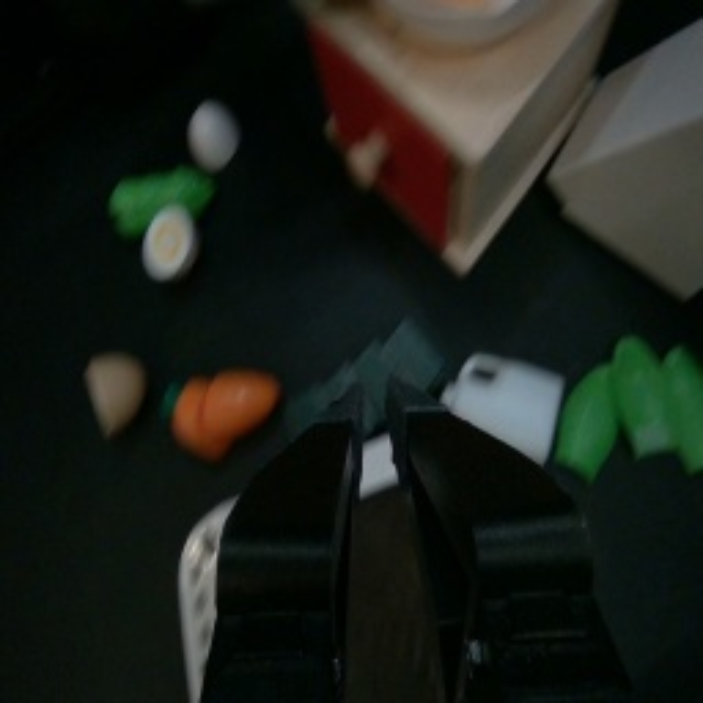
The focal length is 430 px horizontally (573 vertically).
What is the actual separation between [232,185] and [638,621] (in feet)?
1.303

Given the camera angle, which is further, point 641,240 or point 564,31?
point 641,240

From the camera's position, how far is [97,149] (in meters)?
0.436

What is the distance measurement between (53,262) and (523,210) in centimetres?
42.7

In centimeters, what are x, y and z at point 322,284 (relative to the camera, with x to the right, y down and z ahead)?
(-2.6, -4.0, 35.6)

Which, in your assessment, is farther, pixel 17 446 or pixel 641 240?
pixel 17 446

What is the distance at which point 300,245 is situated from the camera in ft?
1.209

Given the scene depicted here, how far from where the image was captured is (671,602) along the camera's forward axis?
0.863ft

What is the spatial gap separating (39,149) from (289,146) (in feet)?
0.905

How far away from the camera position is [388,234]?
0.359 metres

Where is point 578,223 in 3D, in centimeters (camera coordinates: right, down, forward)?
(17.5, -7.4, 33.5)

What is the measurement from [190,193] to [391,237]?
177 mm

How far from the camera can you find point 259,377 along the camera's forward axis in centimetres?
34.3

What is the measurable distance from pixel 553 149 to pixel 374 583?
28.4 centimetres

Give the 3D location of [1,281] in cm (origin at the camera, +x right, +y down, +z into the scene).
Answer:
(-33.9, -4.9, 41.0)

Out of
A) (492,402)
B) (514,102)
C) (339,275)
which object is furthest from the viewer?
(339,275)

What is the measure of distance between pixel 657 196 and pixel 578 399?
0.107 metres

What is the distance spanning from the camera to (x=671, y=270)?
293 millimetres

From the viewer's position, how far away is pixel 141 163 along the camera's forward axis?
42.2 cm

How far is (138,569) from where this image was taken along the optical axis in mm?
319

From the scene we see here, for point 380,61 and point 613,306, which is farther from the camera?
point 613,306

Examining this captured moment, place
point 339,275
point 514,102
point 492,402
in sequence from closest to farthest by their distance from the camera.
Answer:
point 514,102
point 492,402
point 339,275

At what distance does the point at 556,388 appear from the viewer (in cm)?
29.2
